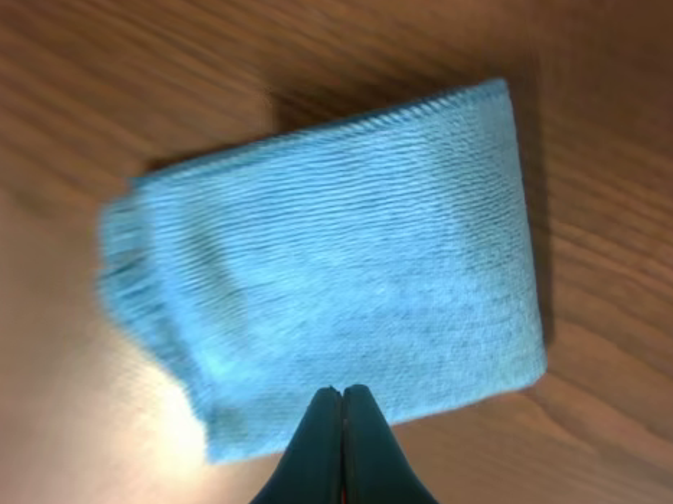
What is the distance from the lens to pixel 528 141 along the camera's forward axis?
184 millimetres

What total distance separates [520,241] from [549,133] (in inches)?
1.94

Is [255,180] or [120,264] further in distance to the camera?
[120,264]

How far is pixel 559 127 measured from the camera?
0.594 ft

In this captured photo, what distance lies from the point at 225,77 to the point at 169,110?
27 millimetres

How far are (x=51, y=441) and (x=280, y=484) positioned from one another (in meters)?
0.23

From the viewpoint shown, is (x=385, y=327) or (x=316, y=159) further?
(x=385, y=327)

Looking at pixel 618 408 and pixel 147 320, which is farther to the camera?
pixel 618 408

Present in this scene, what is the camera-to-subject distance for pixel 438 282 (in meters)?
0.17

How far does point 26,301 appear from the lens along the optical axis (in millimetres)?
217

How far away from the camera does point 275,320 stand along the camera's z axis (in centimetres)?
17.5

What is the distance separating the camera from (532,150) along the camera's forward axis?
0.604ft

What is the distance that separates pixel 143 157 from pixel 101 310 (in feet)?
0.24

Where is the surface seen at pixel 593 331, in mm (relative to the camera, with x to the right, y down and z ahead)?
(110, 34, 200)

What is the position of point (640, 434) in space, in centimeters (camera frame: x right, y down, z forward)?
(13.8, 8.3, 21.0)

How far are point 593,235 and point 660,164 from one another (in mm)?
36

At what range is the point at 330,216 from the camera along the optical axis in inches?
6.30

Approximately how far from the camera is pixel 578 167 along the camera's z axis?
184mm

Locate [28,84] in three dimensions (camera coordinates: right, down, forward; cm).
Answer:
(-12.8, -7.0, 19.2)

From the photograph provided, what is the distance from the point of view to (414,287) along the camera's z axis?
0.555ft

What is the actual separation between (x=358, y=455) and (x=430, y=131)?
0.11m

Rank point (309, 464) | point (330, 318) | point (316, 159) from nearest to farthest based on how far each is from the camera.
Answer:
1. point (309, 464)
2. point (316, 159)
3. point (330, 318)

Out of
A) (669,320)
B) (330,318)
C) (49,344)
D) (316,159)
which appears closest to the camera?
(316,159)
